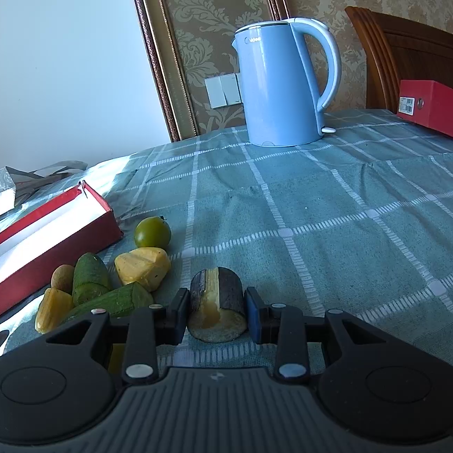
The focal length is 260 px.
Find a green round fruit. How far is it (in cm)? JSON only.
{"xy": [153, 232], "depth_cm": 22.8}
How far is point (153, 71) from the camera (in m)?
0.589
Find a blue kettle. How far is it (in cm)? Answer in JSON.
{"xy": [283, 84], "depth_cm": 37.6}
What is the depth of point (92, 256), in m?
0.213
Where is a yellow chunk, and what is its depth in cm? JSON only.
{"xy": [143, 267], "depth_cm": 18.7}
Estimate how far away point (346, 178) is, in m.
0.278
